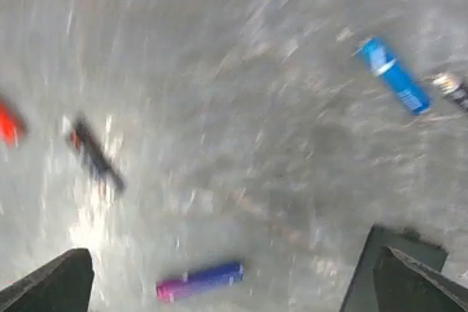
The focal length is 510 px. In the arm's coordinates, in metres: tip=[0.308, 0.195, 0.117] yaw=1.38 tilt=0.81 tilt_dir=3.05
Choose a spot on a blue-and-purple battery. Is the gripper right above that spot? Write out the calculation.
Blue-and-purple battery: at (224, 275)
Spot straight below the gripper: (254, 219)
Gap right in the picture ≈ -0.014 m
Gap up in the picture ≈ -0.027 m
Picture right, in the arm's axes = (cos(yaw), sin(yaw)) = (cos(1.38), sin(1.38)) = (0.190, 0.982)
Picture up, in the arm's axes = (-sin(yaw), cos(yaw)) = (-0.982, 0.190)
Move = gap right × picture right + gap up × picture up = -0.014 × (0.190, 0.982) + (-0.027) × (-0.982, 0.190) = (0.024, -0.019) m
Target = tip + move = (0.308, 0.195) + (0.024, -0.019) = (0.332, 0.176) m
Distance to move = √(0.024² + (-0.019)²) = 0.031 m
Lined up (within 0.02 m)? 0.031 ≥ 0.02, so no
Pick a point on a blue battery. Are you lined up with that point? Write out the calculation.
Blue battery: at (375, 52)
Spot straight below the gripper: (254, 219)
Gap right in the picture ≈ 0.056 m
Gap up in the picture ≈ 0.077 m
Picture right, in the arm's axes = (cos(yaw), sin(yaw)) = (cos(1.38), sin(1.38)) = (0.190, 0.982)
Picture up, in the arm's axes = (-sin(yaw), cos(yaw)) = (-0.982, 0.190)
Move = gap right × picture right + gap up × picture up = 0.056 × (0.190, 0.982) + 0.077 × (-0.982, 0.190) = (-0.065, 0.070) m
Target = tip + move = (0.308, 0.195) + (-0.065, 0.070) = (0.243, 0.265) m
Distance to move = √((-0.065)² + 0.070²) = 0.096 m
Lined up (within 0.02 m)? 0.096 ≥ 0.02, so no
